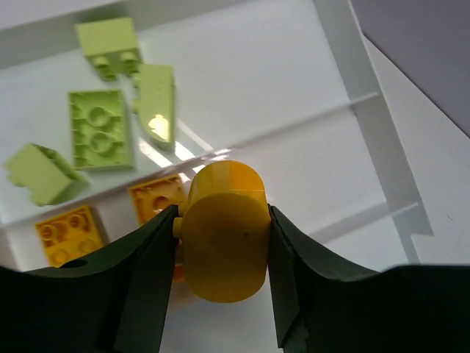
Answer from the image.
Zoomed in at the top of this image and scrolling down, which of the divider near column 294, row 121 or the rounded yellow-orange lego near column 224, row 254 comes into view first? The divider.
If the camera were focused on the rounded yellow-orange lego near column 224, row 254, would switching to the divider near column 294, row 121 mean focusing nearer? No.
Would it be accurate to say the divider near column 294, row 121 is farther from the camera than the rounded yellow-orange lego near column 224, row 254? Yes.
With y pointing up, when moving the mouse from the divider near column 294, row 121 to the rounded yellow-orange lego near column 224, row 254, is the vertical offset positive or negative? Negative.
